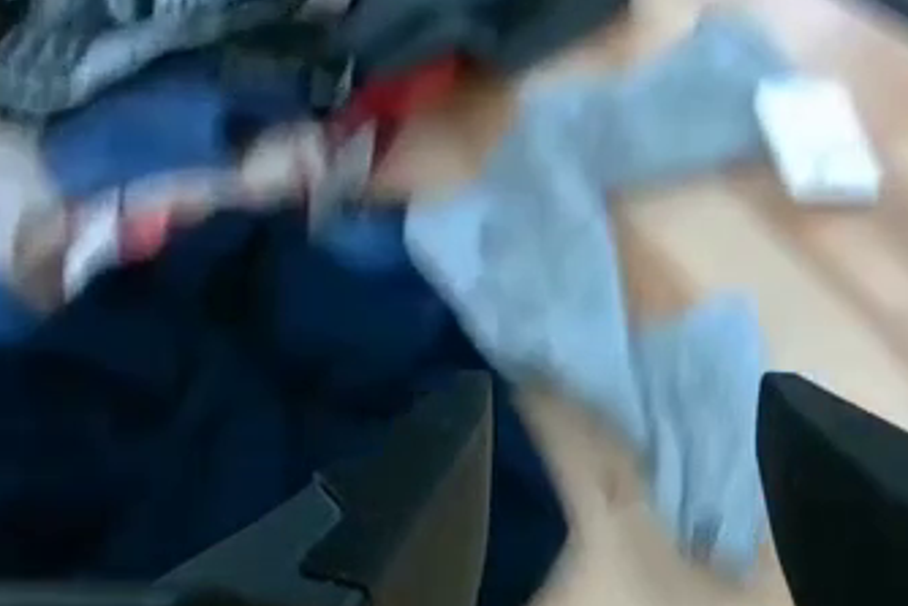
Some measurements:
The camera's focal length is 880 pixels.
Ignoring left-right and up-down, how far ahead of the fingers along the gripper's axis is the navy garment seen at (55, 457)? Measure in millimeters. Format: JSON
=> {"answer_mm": 87}
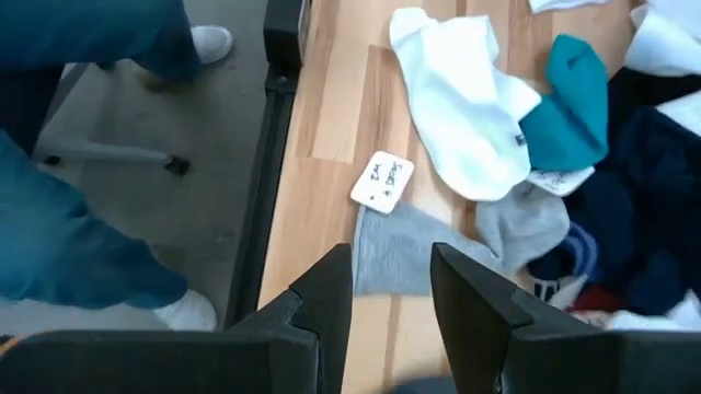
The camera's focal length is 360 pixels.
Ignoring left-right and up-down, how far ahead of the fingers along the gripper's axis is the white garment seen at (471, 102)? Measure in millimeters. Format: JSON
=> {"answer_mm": 174}
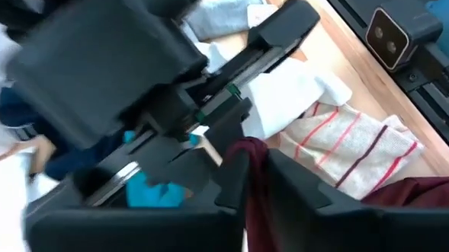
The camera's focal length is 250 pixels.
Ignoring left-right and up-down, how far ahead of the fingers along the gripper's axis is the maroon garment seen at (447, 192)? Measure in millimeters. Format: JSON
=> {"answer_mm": 44}
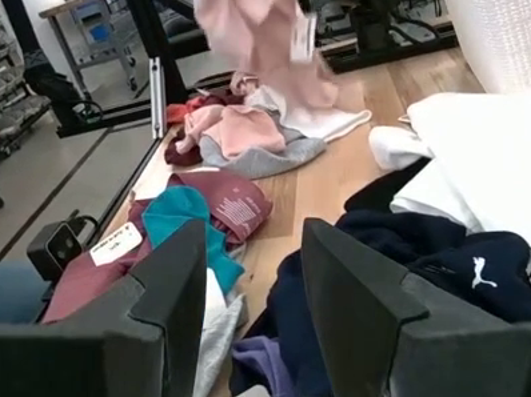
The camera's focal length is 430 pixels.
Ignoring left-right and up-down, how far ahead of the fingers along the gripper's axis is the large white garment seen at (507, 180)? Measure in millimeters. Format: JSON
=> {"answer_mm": 176}
